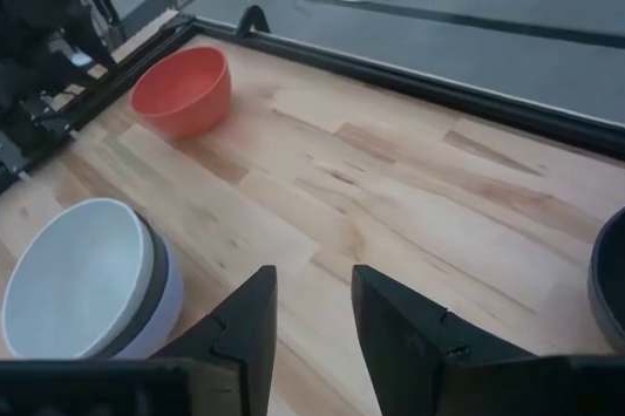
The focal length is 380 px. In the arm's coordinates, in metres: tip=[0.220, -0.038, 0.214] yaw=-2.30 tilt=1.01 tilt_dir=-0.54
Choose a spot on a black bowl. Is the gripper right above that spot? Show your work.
Black bowl: at (622, 253)
Going straight down, the gripper lands at: (379, 407)
Error right in the picture ~ 0.179 m
Error up in the picture ~ 0.079 m
Picture right, in the arm's axes = (cos(yaw), sin(yaw)) = (cos(-2.30), sin(-2.30)) = (-0.666, -0.746)
Picture up, in the arm's axes = (-sin(yaw), cos(yaw)) = (0.746, -0.666)
Move = error right * picture right + error up * picture up = 0.179 * (-0.666, -0.746) + 0.079 * (0.746, -0.666) = (-0.060, -0.186) m
Target = tip + move = (0.220, -0.038) + (-0.060, -0.186) = (0.160, -0.224) m
Distance to move = sqrt((-0.060)**2 + (-0.186)**2) = 0.195 m
Lined up (within 0.02 m)? 0.195 >= 0.02, so no
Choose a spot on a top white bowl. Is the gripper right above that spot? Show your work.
Top white bowl: at (82, 273)
Going straight down, the gripper lands at: (379, 407)
Error right in the picture ~ -0.244 m
Error up in the picture ~ 0.109 m
Picture right, in the arm's axes = (cos(yaw), sin(yaw)) = (cos(-2.30), sin(-2.30)) = (-0.666, -0.746)
Picture up, in the arm's axes = (-sin(yaw), cos(yaw)) = (0.746, -0.666)
Move = error right * picture right + error up * picture up = -0.244 * (-0.666, -0.746) + 0.109 * (0.746, -0.666) = (0.244, 0.109) m
Target = tip + move = (0.220, -0.038) + (0.244, 0.109) = (0.464, 0.071) m
Distance to move = sqrt(0.244**2 + 0.109**2) = 0.267 m
Lined up (within 0.02 m)? 0.267 >= 0.02, so no
